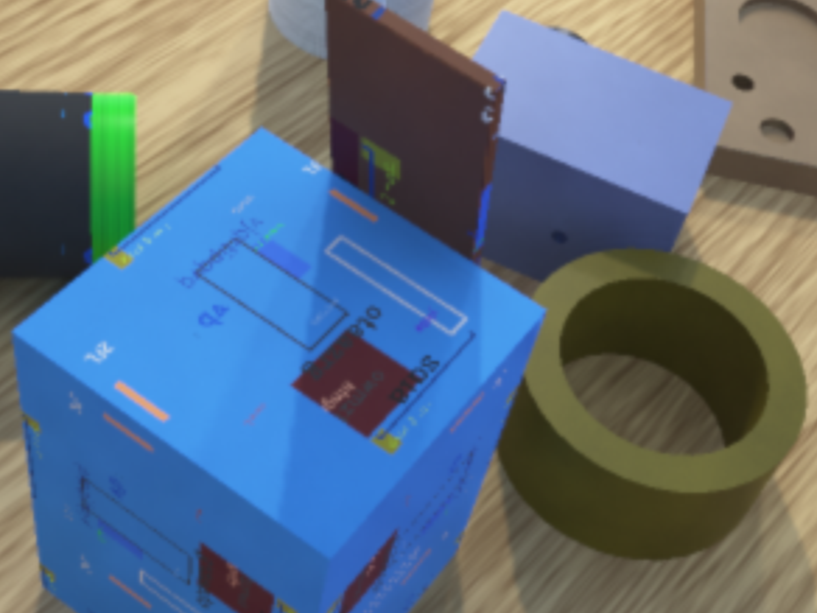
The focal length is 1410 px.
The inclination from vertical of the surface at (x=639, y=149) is 90°.
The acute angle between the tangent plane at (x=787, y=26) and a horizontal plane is 1°.
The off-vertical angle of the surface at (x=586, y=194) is 0°.
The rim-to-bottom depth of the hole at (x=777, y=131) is 0.5 cm.
